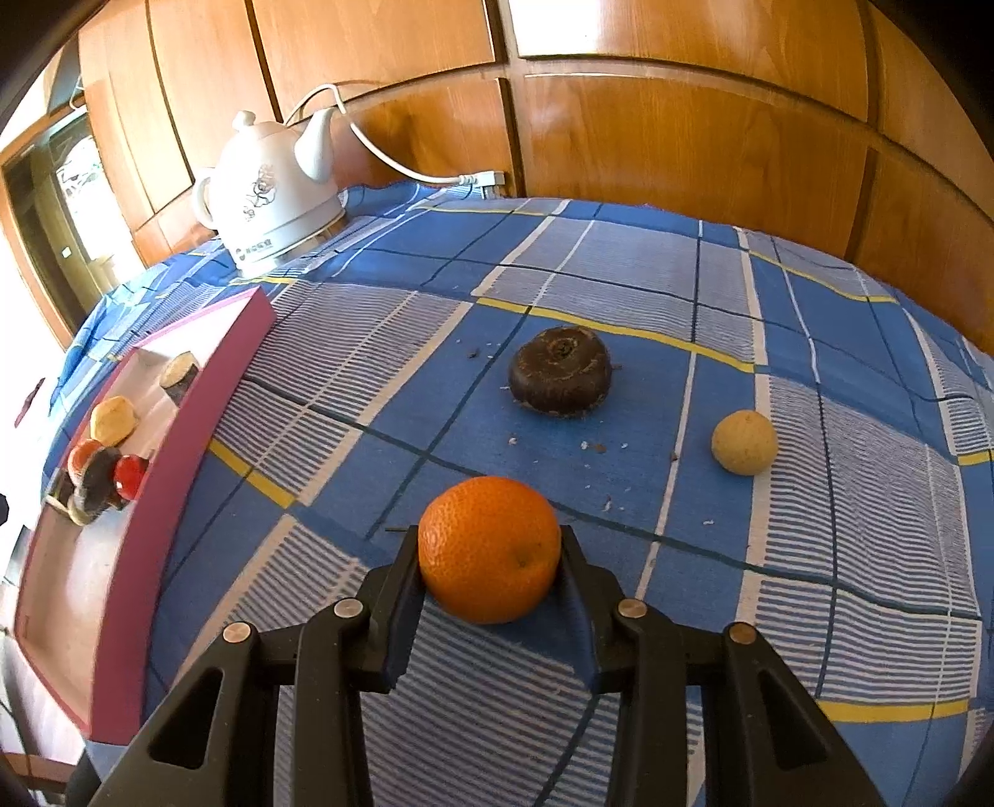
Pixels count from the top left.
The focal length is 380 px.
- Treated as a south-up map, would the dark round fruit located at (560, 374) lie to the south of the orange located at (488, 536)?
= yes
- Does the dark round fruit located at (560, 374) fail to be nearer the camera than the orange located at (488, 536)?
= yes
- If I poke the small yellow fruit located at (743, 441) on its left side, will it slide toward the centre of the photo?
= no
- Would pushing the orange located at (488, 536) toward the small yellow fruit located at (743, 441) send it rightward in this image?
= yes
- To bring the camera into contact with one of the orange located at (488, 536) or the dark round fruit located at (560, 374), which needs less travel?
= the orange
